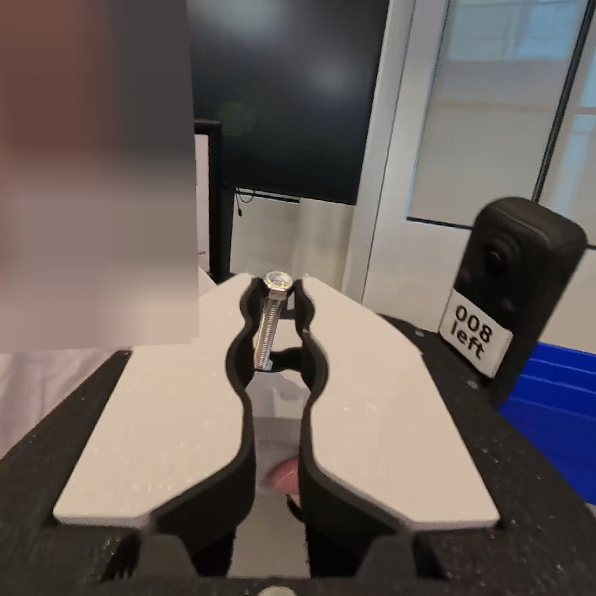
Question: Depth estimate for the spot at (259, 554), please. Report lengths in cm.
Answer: Approximately 35.3 cm.

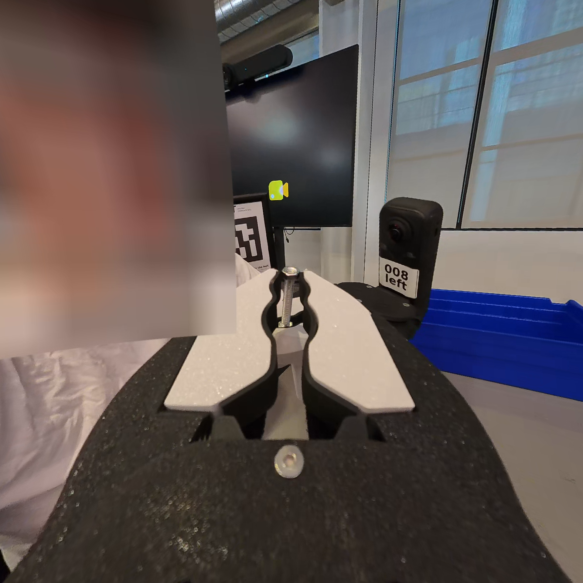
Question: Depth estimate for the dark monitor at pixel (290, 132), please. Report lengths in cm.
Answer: Approximately 162.7 cm.

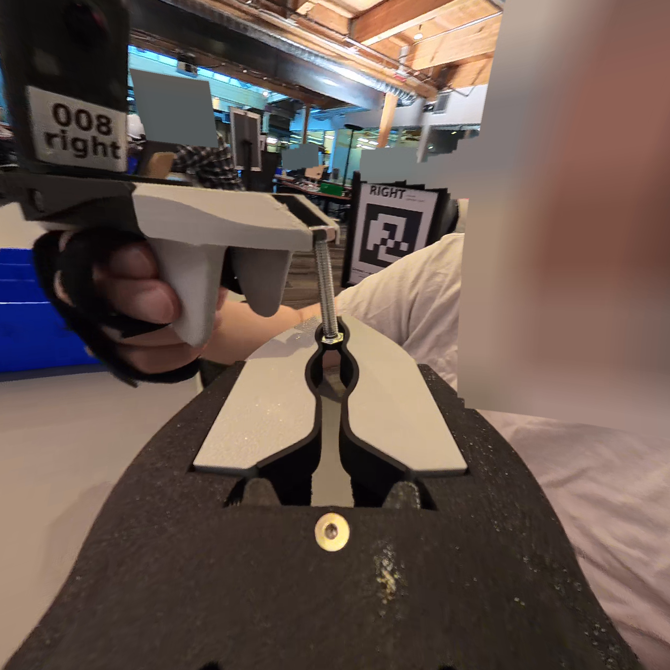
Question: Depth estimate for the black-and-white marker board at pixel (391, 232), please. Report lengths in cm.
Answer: Approximately 71.6 cm.

